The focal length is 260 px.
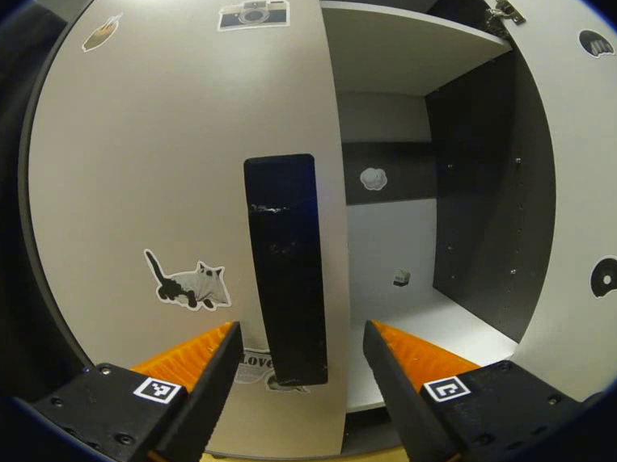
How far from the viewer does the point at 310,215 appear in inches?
3.95

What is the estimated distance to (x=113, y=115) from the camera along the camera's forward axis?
0.11m

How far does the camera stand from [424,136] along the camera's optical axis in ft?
1.36

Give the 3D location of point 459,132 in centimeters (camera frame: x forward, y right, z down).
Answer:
(32.6, 23.9, -17.0)

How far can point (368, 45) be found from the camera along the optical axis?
21.1 cm

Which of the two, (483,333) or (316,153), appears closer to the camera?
(316,153)

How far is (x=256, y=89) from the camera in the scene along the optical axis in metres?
0.12

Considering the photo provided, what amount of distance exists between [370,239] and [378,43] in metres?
0.36

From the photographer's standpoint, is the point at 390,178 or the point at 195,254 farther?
the point at 390,178

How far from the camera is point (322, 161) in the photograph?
0.13 meters

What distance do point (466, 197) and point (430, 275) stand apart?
0.702 feet

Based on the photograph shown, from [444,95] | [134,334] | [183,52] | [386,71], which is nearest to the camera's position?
[183,52]

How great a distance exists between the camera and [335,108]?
0.12 metres

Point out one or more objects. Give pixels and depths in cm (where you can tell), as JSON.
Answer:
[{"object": "hinge", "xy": [502, 7]}, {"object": "shelf", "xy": [401, 47], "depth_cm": 20.9}, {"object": "inner side wall", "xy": [481, 201], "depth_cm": 31.3}]

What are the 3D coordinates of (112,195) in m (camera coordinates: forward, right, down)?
(0.122, -0.118, -0.022)

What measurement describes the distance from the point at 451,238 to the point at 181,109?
445mm

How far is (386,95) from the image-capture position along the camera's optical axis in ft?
1.27

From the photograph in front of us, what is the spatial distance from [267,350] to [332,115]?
166mm
